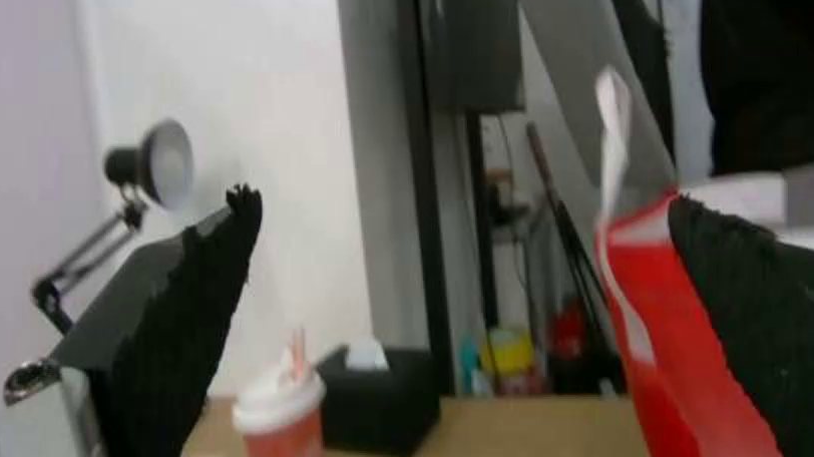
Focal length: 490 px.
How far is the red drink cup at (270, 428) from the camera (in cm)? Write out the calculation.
Real size ≈ 8.2 cm
Endpoints: (236, 429), (321, 427)
Size in the image = √((321 - 236)² + (429 - 427)²) = 85 px
Depth = focal length × real size / size in the image = 490 × 8.2 / 85 = 47.3 cm
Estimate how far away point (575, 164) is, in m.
3.19
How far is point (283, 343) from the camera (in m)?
1.04
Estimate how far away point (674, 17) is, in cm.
269.5
